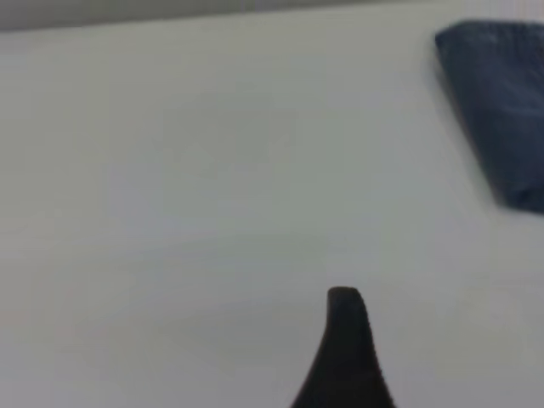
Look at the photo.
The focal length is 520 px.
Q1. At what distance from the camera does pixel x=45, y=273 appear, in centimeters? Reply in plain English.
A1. The estimated depth of pixel x=45, y=273 from the camera is 48.0 cm.

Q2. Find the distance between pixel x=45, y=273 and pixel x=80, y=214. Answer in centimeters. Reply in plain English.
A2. The actual distance between pixel x=45, y=273 and pixel x=80, y=214 is close to 6.7 cm.

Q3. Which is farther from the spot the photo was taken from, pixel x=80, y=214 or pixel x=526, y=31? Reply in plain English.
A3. Checking pixel x=80, y=214 against pixel x=526, y=31, the farther from the camera turns out to be pixel x=526, y=31.

